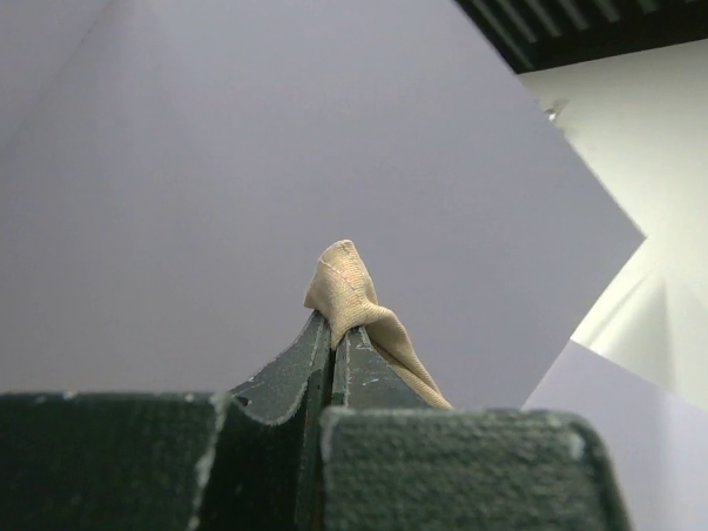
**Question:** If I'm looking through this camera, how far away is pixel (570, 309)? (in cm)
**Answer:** 115.1

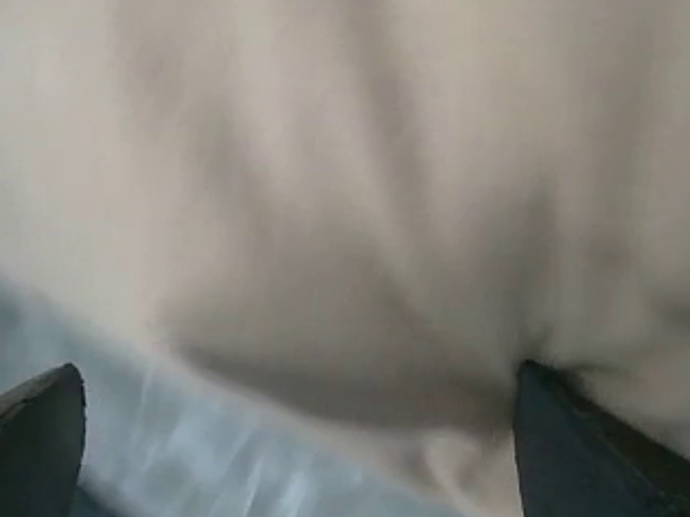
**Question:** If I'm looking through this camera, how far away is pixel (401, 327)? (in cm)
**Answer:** 14.5

